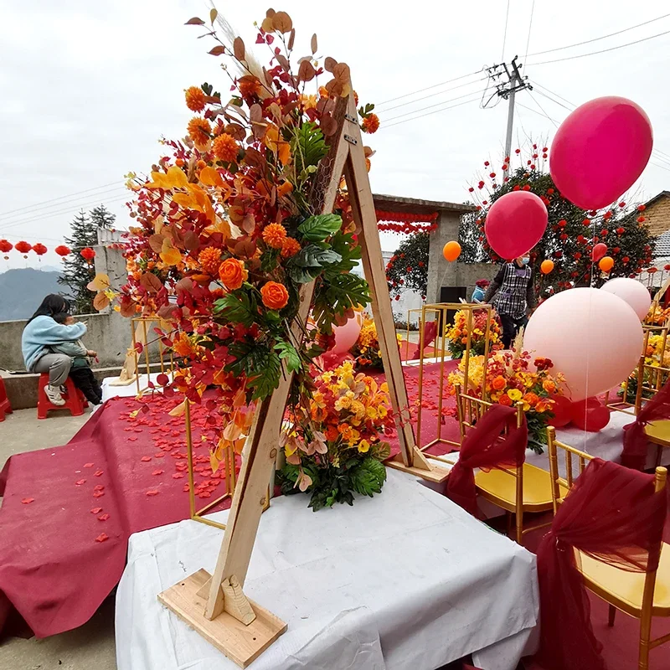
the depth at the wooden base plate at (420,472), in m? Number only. 2.006
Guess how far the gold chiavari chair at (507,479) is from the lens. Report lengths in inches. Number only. 81.6
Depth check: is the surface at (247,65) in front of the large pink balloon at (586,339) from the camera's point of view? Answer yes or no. yes
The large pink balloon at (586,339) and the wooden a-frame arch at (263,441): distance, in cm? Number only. 173.8
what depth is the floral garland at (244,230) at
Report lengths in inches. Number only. 45.6
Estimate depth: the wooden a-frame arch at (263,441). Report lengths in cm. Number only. 131.4
